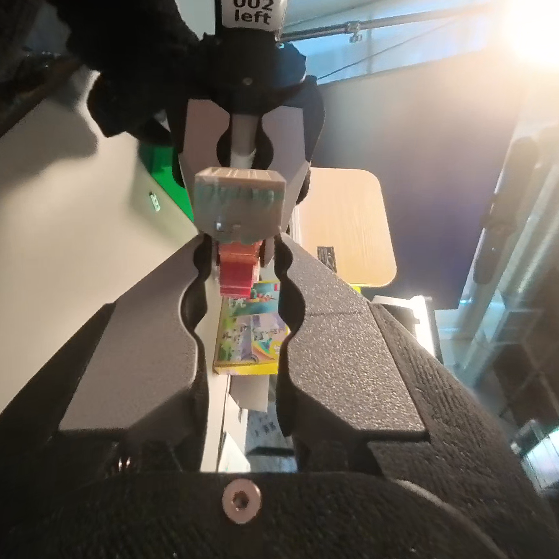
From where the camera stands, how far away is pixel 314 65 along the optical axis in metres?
2.693

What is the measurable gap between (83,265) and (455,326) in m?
5.425

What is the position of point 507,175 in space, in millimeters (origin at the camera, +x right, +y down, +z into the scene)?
(1096, -516, 1755)

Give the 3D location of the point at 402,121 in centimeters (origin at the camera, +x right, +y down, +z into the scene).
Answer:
(55.0, -72.4, 157.5)

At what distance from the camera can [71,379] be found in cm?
7.0

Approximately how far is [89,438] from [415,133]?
1835mm

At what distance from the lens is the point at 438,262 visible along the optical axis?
221.9cm

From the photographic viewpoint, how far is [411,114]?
5.089 feet

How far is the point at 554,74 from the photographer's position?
241.4cm

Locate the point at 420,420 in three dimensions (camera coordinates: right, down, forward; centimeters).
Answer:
(2.7, 2.7, 6.9)

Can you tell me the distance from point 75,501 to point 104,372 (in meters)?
0.028

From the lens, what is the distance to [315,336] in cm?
8.6

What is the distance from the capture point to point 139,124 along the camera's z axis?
0.887 ft

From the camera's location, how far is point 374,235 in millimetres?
822

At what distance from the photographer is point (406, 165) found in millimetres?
1738
